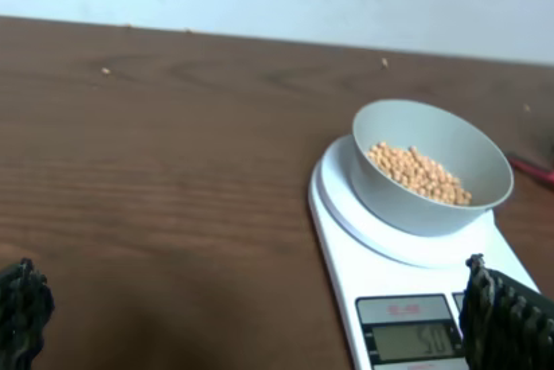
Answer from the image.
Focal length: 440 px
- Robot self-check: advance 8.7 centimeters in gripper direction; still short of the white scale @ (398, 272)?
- Yes.
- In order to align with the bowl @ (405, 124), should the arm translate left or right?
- Right.
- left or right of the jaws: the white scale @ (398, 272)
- Right.
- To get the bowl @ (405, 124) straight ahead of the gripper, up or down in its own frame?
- Down.
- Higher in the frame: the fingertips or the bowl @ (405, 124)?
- The bowl @ (405, 124).
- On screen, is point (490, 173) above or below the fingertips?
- Above.
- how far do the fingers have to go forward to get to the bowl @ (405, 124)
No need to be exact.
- ~0.27 meters.
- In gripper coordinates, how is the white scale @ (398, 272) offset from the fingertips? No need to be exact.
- Right by 0.10 meters; down by 0.14 meters; forward by 0.16 meters.
